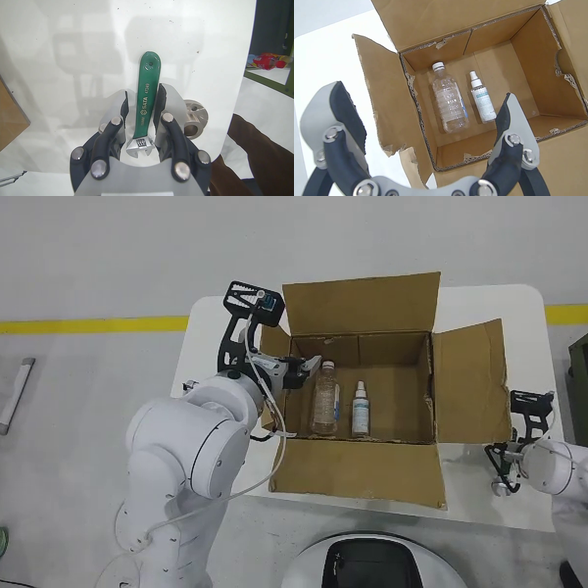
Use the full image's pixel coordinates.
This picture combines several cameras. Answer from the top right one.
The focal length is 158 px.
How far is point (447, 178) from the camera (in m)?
0.266
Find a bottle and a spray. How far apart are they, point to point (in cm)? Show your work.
Bottle: at (450, 103), depth ~ 39.1 cm
Spray: at (481, 95), depth ~ 39.4 cm
Gap across the image ~ 8.0 cm
Depth gap = 39.4 - 39.1 = 0.3 cm
Distance = sqrt(gap across the image**2 + depth gap**2) = sqrt(8.0**2 + 0.3**2) = 8.0 cm
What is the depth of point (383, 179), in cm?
6.2
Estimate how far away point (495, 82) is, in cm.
43.3
